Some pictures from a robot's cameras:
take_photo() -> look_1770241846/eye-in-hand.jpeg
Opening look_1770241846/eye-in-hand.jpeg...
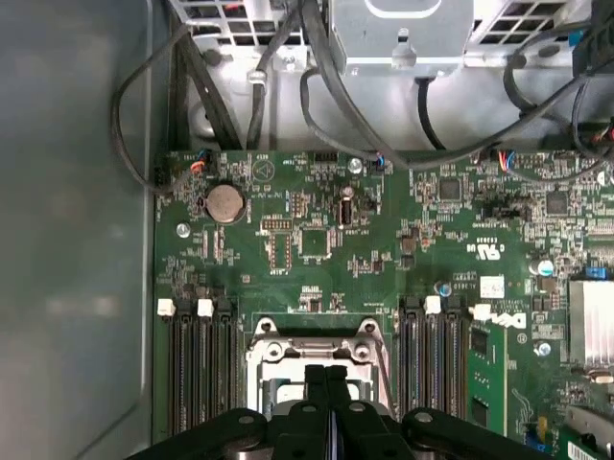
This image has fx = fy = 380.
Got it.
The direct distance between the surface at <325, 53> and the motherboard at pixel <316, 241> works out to 98mm.
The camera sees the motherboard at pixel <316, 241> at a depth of 208mm.
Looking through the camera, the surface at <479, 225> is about 206mm away.
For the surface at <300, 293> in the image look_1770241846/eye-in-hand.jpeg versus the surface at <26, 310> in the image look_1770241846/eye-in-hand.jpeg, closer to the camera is the surface at <26, 310> in the image look_1770241846/eye-in-hand.jpeg.
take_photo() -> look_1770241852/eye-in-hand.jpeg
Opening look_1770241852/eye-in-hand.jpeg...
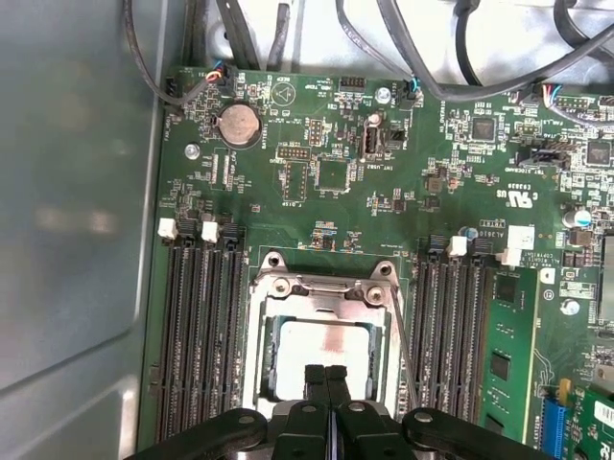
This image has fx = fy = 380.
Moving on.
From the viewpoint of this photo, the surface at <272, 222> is 193mm away.
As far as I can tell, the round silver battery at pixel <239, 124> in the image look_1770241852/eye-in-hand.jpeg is 188mm from the camera.
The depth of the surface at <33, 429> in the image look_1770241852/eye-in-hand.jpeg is 122mm.
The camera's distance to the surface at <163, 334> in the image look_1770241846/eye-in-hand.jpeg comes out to 207mm.
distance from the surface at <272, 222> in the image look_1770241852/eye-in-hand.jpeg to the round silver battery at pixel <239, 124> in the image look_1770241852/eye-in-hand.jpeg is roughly 51mm
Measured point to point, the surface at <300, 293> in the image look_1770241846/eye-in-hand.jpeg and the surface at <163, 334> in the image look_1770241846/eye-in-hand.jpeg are 77mm apart.
